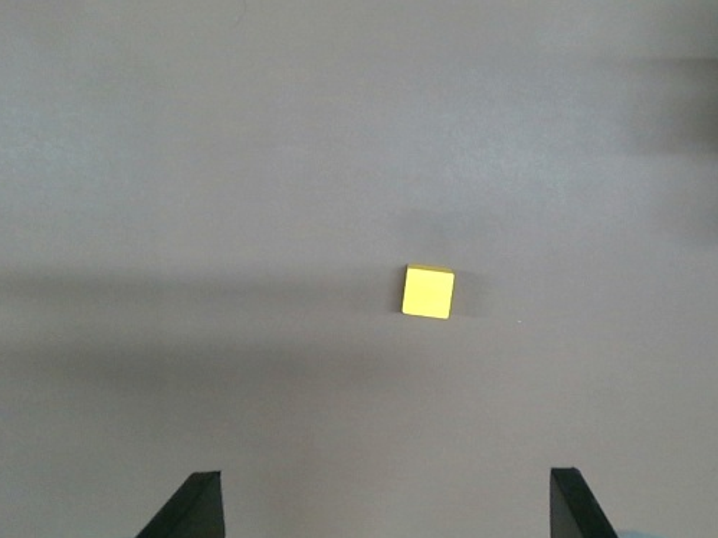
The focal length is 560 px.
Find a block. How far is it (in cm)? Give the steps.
Pixel: (429, 292)
Endpoints: (424, 317), (431, 267)
Size in pixels = sqrt((431 - 424)^2 + (317 - 267)^2) = 50 px
Real size: about 5.3 cm
Depth = focal length * real size / size in pixels = 560 * 5.3 / 50 = 59.4 cm
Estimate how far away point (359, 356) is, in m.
0.651
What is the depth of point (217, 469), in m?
0.672
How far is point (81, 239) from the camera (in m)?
0.635
